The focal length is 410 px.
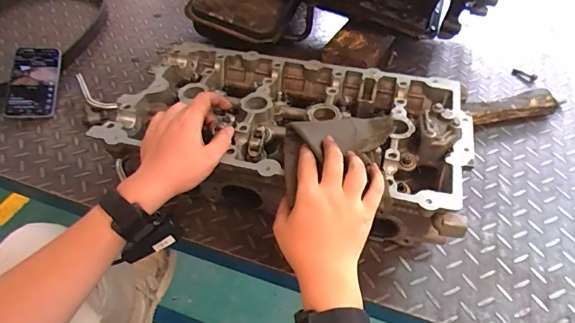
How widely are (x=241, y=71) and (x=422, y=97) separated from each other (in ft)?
0.88

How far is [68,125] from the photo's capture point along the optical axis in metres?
0.67

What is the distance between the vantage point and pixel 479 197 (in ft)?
1.91

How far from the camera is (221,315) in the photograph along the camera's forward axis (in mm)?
1099

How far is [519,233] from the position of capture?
0.54 metres

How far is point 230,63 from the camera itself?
614mm

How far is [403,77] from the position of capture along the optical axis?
56.5cm

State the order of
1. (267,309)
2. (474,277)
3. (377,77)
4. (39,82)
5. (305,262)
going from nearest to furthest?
(305,262) → (474,277) → (377,77) → (39,82) → (267,309)

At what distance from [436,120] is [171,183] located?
318mm

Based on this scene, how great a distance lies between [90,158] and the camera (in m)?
0.63

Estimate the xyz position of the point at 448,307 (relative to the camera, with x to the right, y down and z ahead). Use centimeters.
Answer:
(19.0, 17.2, 47.7)

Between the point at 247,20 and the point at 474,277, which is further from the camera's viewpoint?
the point at 247,20

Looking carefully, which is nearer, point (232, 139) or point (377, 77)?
point (232, 139)

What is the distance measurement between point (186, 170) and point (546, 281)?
0.45 m

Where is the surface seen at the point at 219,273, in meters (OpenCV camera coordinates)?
(-0.200, 0.328, 1.189)

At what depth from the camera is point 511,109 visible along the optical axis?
65.8 centimetres

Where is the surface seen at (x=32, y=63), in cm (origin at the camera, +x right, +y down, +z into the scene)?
(-44.1, -16.9, 70.0)

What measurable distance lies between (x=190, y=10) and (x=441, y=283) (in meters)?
0.64

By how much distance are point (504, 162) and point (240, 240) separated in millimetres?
420

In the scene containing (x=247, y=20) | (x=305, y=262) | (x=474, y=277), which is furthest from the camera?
(x=247, y=20)

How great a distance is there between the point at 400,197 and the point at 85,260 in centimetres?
31.8

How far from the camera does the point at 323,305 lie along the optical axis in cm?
36.3
